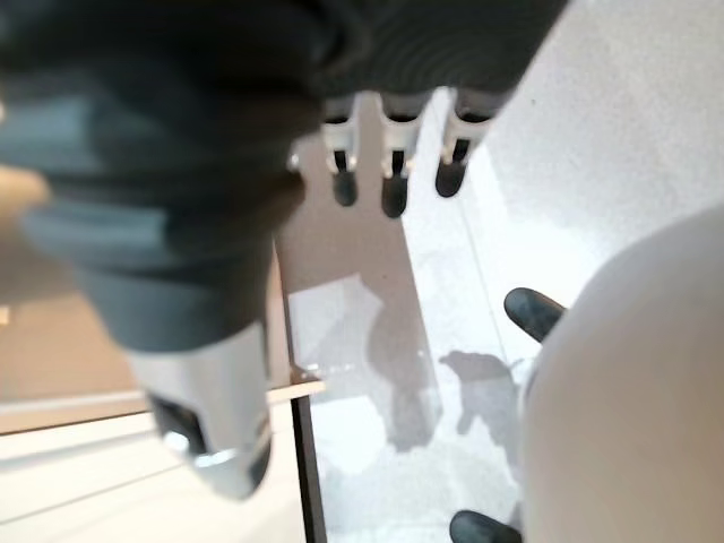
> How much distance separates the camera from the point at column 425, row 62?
0.074 m
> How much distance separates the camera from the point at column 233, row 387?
0.080 m
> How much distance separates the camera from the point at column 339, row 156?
0.173 m
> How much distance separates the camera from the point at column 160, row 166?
0.050 m
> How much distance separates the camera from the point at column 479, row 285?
0.649 m
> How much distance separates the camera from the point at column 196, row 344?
0.070 m
